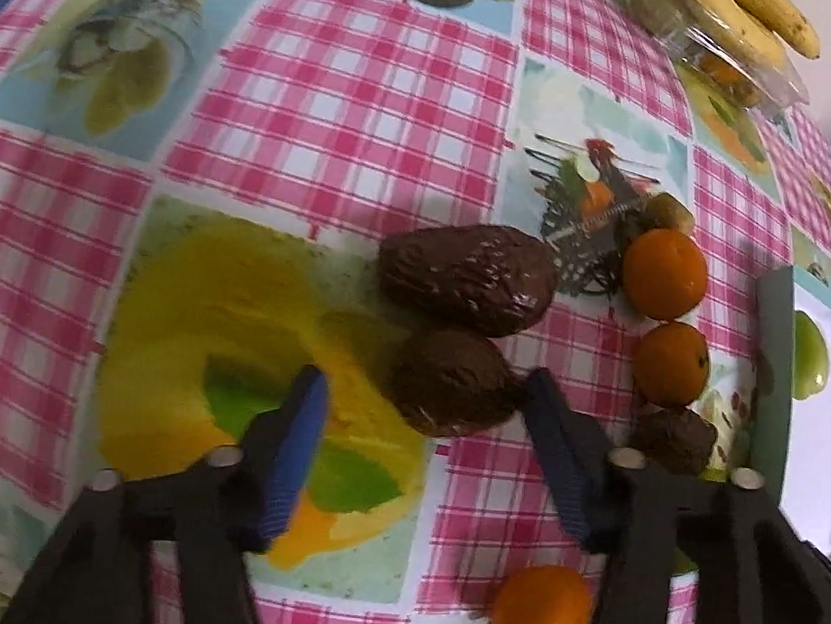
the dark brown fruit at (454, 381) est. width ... 3.5 cm
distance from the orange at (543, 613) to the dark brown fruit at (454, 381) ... 8.5 cm
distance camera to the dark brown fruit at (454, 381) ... 11.2 cm
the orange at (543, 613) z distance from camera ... 9.6 cm
